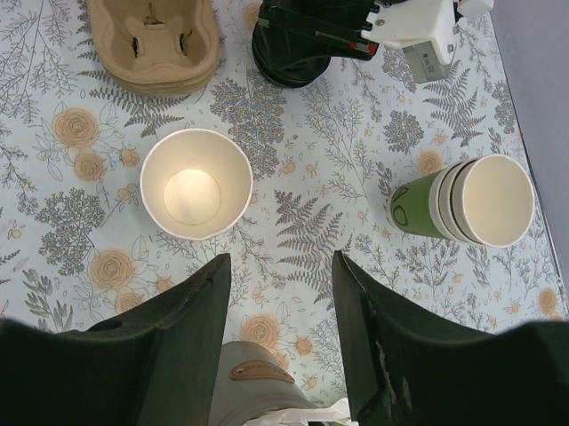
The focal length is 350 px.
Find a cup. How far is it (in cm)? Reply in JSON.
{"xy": [196, 177], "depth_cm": 37.8}
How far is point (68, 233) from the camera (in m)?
0.342
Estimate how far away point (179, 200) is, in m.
0.371
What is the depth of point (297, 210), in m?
0.415
